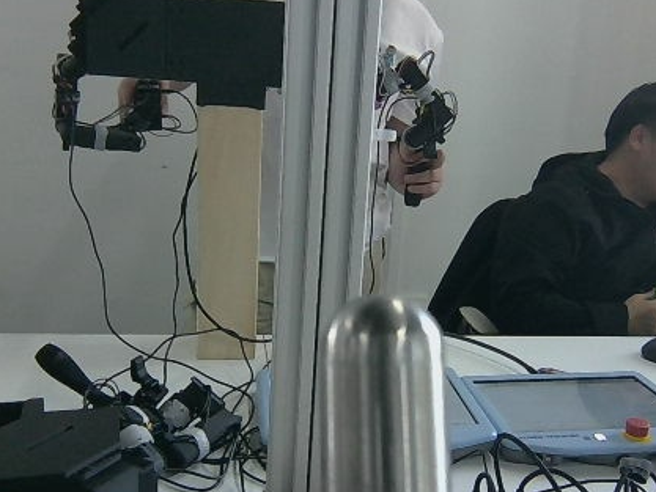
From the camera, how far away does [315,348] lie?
53.9cm

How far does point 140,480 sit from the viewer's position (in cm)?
65.7

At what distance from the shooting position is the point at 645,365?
49.64 inches

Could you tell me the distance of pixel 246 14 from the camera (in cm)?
104.7

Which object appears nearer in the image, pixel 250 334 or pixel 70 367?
pixel 70 367

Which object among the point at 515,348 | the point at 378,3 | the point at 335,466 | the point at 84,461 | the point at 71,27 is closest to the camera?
the point at 335,466

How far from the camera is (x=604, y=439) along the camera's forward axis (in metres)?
0.920

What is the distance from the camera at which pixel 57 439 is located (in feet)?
2.165

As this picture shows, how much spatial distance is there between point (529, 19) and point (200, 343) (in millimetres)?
1746

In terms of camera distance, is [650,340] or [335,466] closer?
[335,466]

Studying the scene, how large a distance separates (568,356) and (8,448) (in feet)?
3.149

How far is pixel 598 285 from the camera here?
167.5 centimetres

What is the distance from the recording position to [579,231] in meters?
1.666

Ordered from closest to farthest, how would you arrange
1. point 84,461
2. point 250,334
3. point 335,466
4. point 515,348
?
point 335,466, point 84,461, point 250,334, point 515,348

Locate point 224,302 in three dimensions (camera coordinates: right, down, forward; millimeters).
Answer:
(-164, 90, 1155)

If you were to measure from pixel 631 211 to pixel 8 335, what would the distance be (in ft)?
4.320

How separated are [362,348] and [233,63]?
1.008m

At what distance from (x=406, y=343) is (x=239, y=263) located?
1048 mm

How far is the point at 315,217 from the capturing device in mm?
515

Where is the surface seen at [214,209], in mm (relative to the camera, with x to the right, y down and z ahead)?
(-172, -55, 1118)

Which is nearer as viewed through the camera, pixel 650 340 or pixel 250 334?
pixel 250 334

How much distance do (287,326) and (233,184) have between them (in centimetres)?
60.6

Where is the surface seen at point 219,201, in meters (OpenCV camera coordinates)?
(-0.165, -0.067, 1.116)
